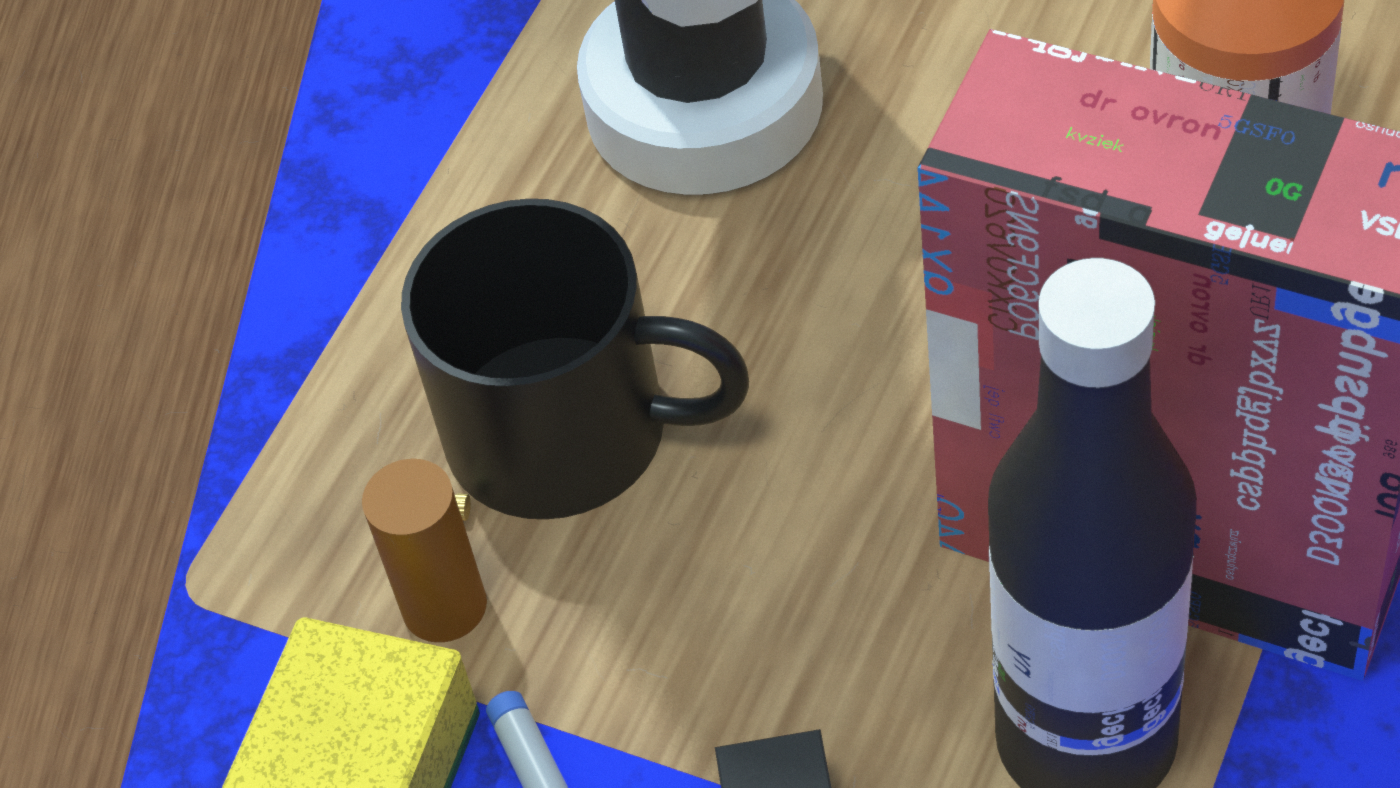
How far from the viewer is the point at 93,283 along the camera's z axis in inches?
88.33

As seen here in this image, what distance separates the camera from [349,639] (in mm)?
897

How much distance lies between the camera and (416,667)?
2.913 ft

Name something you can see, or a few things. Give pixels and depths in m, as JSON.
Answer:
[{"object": "mug", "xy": [540, 319], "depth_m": 1.000}]

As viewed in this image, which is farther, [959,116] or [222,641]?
[222,641]

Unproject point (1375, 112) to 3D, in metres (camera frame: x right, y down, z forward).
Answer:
(0.260, -0.108, 1.038)

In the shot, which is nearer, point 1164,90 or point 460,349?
point 1164,90

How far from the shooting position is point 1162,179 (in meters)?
0.767

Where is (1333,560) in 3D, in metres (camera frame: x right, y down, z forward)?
(0.198, 0.052, 0.846)

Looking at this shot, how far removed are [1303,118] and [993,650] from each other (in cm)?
19.2

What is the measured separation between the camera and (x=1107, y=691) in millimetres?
812

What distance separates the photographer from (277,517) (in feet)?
3.212

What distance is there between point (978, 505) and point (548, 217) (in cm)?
18.3

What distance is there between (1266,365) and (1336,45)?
0.718ft

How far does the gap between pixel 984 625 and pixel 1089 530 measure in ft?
0.567

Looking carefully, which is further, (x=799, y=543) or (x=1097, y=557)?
(x=799, y=543)

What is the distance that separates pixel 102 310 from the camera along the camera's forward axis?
2225mm

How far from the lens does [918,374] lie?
0.987 meters
